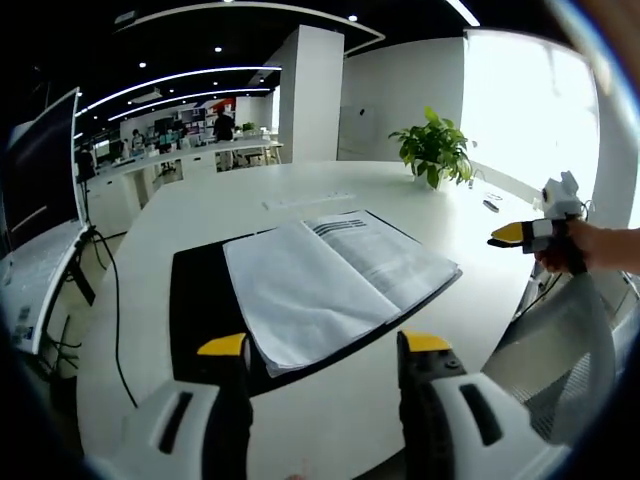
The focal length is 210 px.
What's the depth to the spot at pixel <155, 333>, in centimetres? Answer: 20.1cm
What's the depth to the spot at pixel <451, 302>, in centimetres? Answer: 28.5cm
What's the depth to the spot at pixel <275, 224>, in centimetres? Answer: 48.5cm
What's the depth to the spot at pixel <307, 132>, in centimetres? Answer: 269.0cm
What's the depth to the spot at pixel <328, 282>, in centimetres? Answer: 31.2cm
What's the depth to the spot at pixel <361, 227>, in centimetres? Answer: 46.9cm
